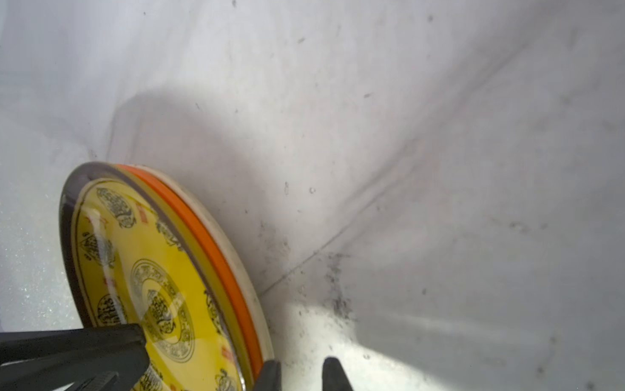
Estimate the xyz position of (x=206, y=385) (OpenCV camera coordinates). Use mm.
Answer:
(-53, 89, 136)

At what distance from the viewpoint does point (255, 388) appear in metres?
0.076

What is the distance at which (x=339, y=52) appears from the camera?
0.086 meters

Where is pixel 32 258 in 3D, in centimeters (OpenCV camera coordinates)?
(-35.6, 7.5, 34.0)

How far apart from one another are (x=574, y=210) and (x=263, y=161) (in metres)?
0.088

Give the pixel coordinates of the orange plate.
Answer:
[223,266]

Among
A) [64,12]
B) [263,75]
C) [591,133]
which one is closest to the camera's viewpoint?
[591,133]

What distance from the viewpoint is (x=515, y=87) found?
0.067 meters

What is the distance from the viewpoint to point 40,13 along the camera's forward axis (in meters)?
0.195

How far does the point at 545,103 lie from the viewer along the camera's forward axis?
0.064m

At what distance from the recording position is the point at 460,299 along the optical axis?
0.079 m

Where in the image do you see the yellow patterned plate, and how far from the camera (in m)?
[186,315], 0.136 m

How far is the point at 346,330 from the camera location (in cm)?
10.1

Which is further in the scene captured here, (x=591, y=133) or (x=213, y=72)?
(x=213, y=72)

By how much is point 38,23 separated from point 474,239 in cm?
29.6

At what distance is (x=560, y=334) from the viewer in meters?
0.069

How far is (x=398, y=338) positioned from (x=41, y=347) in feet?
0.496

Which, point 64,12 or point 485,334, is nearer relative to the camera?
point 485,334

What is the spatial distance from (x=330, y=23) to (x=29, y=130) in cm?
32.1
